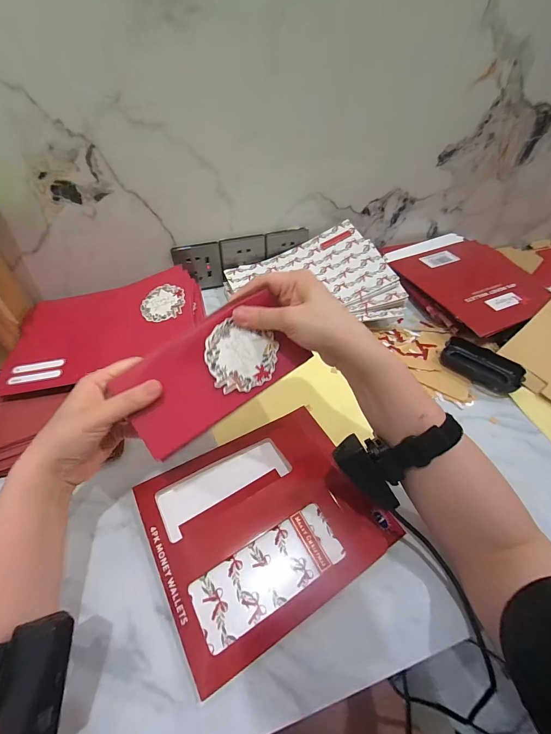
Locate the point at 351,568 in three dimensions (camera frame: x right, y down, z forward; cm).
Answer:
(7.4, 19.5, 32.7)

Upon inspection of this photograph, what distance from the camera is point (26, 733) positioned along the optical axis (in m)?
0.21

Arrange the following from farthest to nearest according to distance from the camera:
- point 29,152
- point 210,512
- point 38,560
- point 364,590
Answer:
point 29,152 → point 210,512 → point 364,590 → point 38,560

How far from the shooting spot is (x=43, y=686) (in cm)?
22.0

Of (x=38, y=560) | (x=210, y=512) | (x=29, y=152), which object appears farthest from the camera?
(x=29, y=152)

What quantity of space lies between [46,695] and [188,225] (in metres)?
0.56

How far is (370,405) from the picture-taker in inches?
12.20

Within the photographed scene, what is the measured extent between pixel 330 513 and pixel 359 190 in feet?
1.80

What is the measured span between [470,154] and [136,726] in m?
0.91

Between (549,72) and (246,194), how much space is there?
1.769 ft

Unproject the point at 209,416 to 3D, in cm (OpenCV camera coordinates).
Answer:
(-6.7, 4.9, 33.2)

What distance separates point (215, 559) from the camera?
13.13 inches

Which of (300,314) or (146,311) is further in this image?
(146,311)

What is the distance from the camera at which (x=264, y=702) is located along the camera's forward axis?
28.1 centimetres

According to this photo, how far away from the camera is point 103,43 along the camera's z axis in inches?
14.58

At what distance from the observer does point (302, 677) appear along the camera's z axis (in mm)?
291

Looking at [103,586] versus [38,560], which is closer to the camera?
[38,560]

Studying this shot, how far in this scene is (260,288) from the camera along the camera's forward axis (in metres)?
0.31

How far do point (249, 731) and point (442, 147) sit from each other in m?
0.82

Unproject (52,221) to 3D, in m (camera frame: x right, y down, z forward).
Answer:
(-0.336, -0.221, 0.489)

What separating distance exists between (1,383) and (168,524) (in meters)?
0.31

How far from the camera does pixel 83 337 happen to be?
490mm

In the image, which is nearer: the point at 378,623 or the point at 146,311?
the point at 378,623
